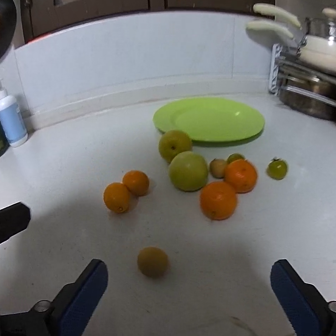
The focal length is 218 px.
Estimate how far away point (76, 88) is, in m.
0.463
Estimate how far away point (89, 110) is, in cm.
50.4
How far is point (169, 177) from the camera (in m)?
0.301
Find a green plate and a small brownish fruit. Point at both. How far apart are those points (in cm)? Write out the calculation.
Green plate: pixel (209, 123), depth ≈ 41.7 cm
Small brownish fruit: pixel (153, 261), depth ≈ 18.2 cm
Difference in the image plane ≈ 21.7 cm
Depth difference = 41.7 - 18.2 = 23.5 cm
Straight-line distance = √(difference in the image plane² + depth difference²) = √(21.7² + 23.5²) = 32.0 cm
